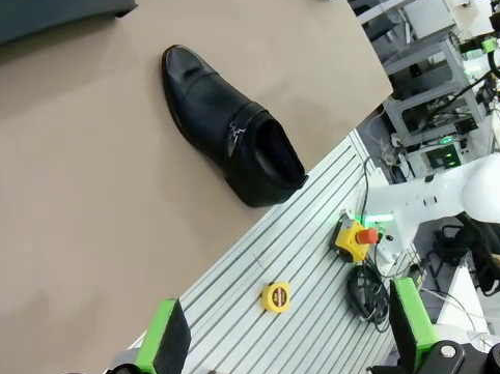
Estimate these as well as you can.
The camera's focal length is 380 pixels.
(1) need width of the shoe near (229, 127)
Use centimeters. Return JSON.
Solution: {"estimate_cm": 10.0}
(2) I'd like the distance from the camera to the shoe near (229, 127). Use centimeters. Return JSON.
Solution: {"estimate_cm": 48.8}
